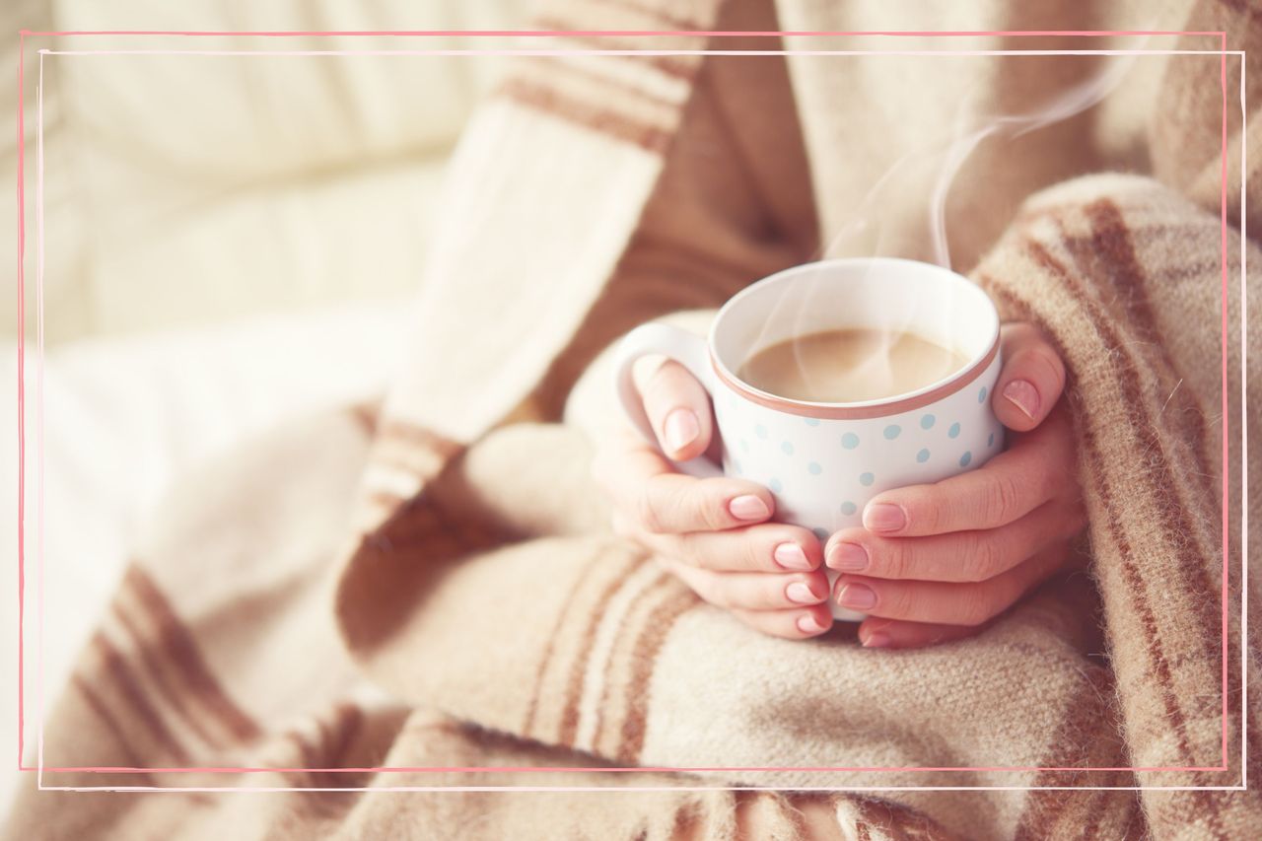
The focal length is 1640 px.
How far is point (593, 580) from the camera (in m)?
0.610
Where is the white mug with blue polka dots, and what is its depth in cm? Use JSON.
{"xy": [837, 436], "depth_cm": 48.2}
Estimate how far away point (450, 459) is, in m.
0.703
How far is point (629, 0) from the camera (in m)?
0.712
